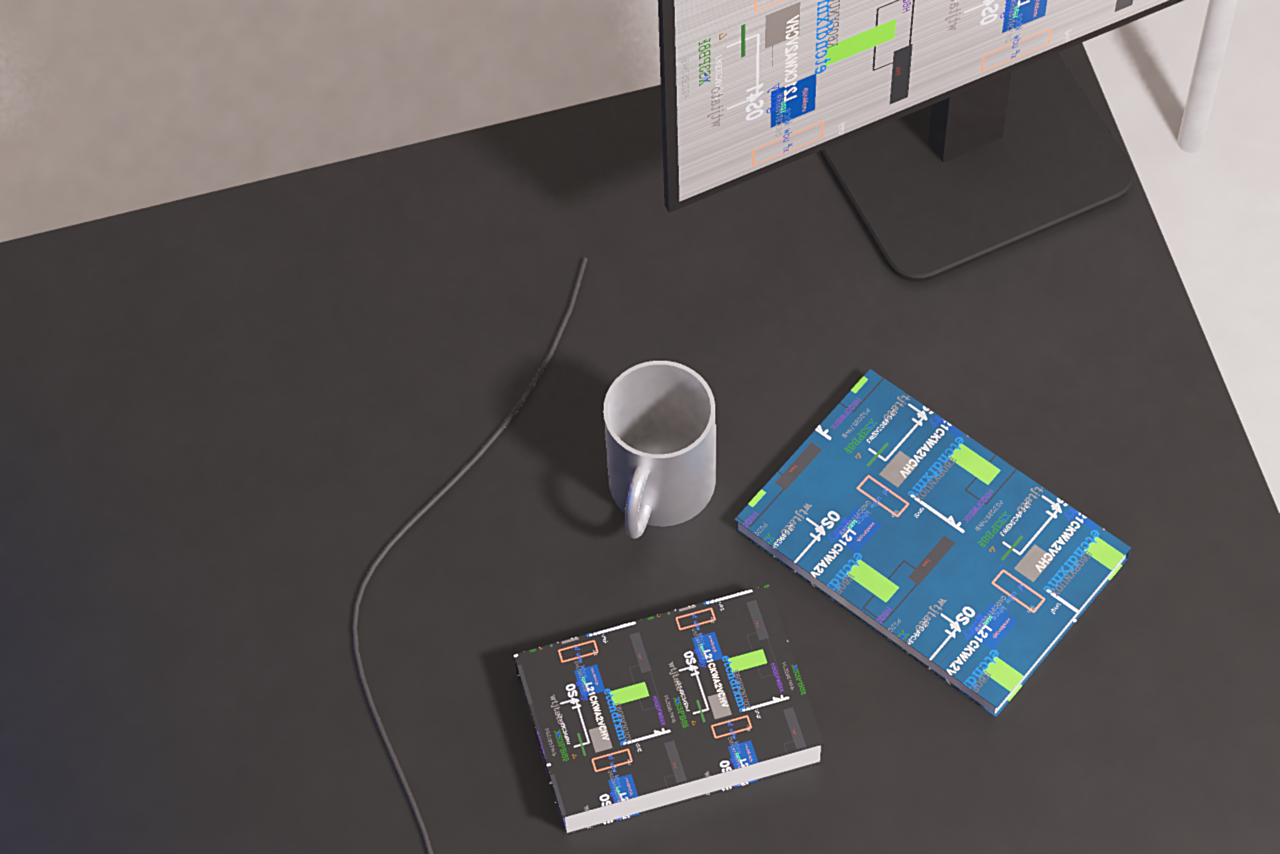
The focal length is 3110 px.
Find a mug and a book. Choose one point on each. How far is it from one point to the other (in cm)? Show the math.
Mug: at (660, 426), depth ≈ 241.2 cm
Book: at (933, 541), depth ≈ 235.5 cm
Gap across the image ≈ 22.4 cm
Depth gap = 241.2 − 235.5 = 5.7 cm
Total distance = √(gap across the image² + depth gap²) = √(22.4² + 5.7²) = 23.1 cm
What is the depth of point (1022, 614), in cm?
232.4
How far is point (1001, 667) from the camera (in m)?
2.303
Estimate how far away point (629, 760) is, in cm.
225.6
